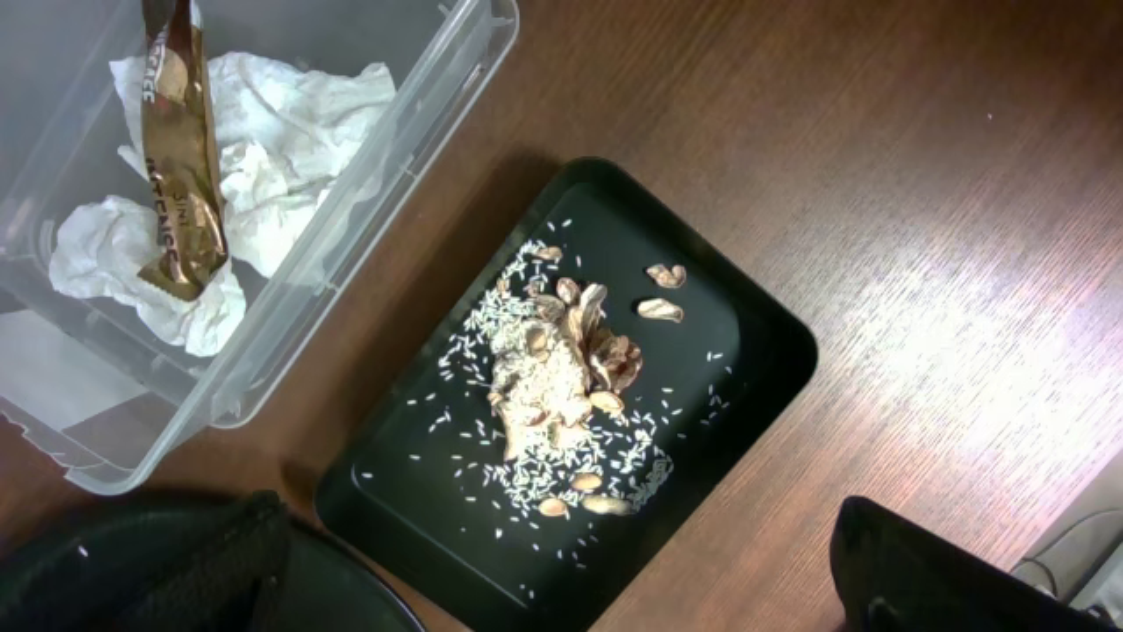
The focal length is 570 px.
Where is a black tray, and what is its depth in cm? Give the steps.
Position in the image: (392, 506)
Endpoints: (427, 595), (708, 245)
Size in the image = √((708 - 427)² + (595 - 245)²) = 449 px
Actual size ≈ 27.8 cm
Depth = focal length × actual size / size in the image = 570 × 27.8 / 449 = 35.3 cm
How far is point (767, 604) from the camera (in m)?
0.394
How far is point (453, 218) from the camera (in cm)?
35.3
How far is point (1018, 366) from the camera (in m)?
0.371
